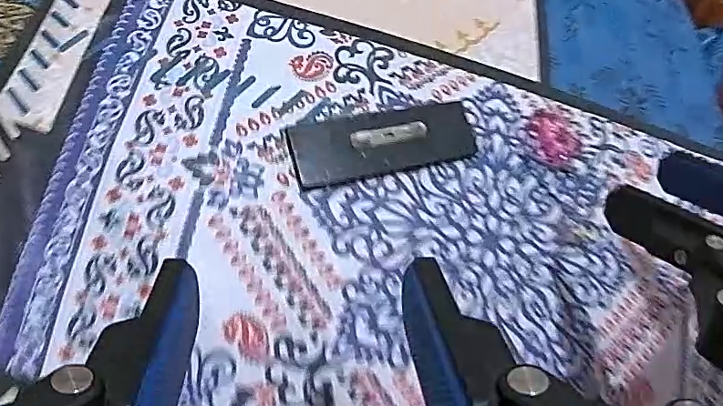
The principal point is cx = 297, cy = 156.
What is the 3D position of the black card relative to the camera, given as x, y, z in centimeters with axes x right, y down, z forward?
(1.2, 0.7, 21.0)
